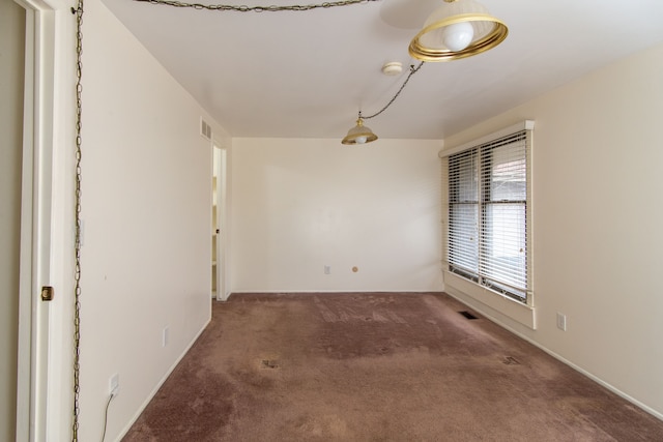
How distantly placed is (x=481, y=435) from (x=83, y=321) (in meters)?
2.19

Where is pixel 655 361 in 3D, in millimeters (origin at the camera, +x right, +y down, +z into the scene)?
(2060, 896, 1897)

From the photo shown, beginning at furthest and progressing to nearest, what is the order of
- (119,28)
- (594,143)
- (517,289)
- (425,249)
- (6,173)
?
(425,249) → (517,289) → (594,143) → (119,28) → (6,173)

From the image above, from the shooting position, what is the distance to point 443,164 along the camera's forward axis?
4.62 meters

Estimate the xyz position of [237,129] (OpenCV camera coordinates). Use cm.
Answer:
(-126, -123, 402)

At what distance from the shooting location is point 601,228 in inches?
88.0

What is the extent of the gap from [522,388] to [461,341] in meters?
0.80

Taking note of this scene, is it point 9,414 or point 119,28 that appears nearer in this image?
point 9,414

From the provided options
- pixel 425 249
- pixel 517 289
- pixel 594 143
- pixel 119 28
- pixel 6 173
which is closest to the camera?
pixel 6 173

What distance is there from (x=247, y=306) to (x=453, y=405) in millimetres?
2726

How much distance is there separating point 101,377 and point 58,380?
29 cm

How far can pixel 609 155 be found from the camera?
7.14 ft

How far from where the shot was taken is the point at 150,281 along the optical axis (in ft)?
6.72

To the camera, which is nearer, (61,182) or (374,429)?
(61,182)

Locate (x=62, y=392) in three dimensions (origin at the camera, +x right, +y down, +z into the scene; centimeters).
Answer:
(-117, 75, 130)

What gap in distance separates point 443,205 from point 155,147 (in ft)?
12.9

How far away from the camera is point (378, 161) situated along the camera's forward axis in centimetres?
459

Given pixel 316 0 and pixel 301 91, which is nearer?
pixel 316 0

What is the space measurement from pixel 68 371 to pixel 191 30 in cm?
186

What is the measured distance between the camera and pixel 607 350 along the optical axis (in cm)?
219

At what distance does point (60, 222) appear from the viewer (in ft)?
4.22

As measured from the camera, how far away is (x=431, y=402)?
2.01 metres

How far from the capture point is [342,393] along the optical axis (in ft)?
6.88
